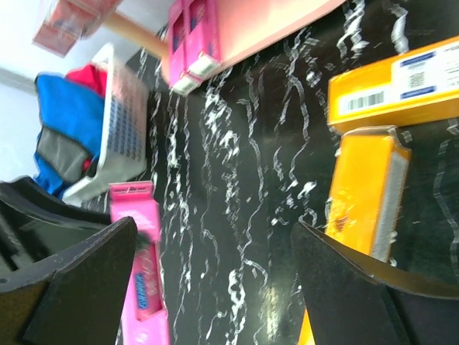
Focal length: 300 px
<question>Please report the distance between the fingertips and the pink toothpaste box at (144,316). Report lengths in centimeters. Digits only.</question>
<answer>15.5</answer>
<question>From the fingertips, how far forward (along the gripper axis) is the orange box at (409,88) (centimeters)? Digits only.</question>
<answer>12.8</answer>
<question>How far must I translate sideways so my jaws align with the orange box at (409,88) (centimeters)? Digits only. Positive means right.</question>
<answer>15.4</answer>
